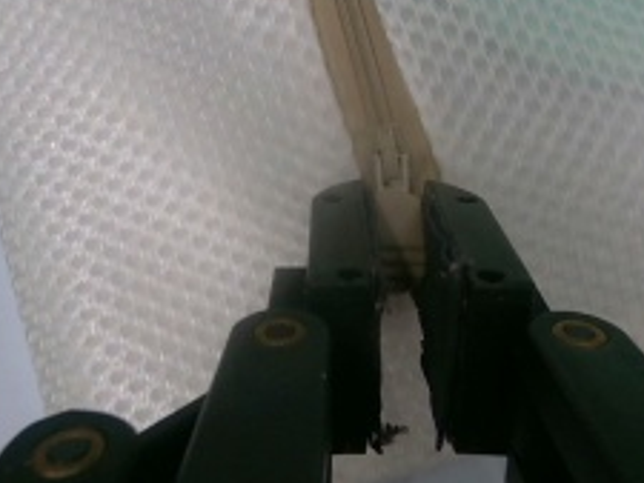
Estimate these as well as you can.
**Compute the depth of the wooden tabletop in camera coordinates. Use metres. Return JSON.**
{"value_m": null}

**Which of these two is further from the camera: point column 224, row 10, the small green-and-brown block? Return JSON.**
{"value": null}

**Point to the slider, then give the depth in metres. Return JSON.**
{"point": [390, 170], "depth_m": 0.107}

